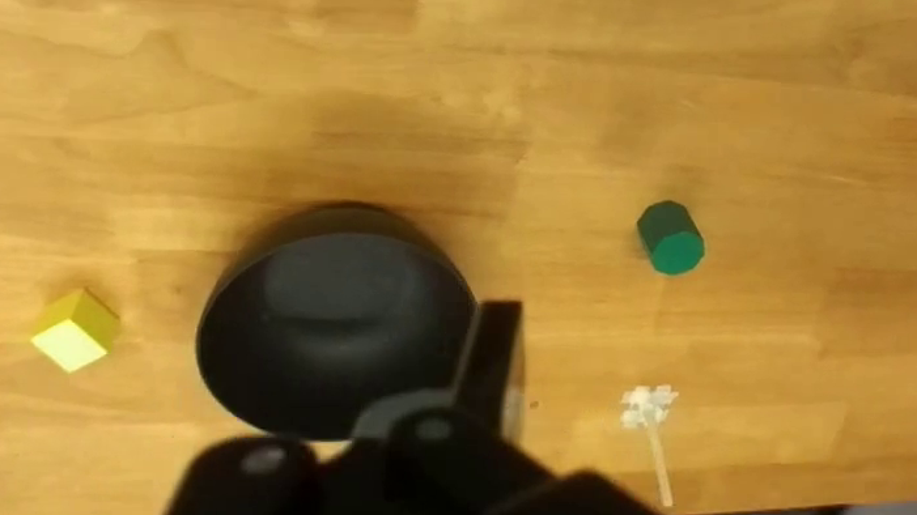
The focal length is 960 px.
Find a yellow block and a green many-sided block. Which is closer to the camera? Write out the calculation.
Yellow block: at (77, 327), depth ≈ 58.5 cm
Green many-sided block: at (671, 235), depth ≈ 65.4 cm
Comparison: 58.5 < 65.4
Answer: yellow block
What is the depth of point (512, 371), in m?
0.134
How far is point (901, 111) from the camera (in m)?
0.678
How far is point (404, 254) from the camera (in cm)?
64.5
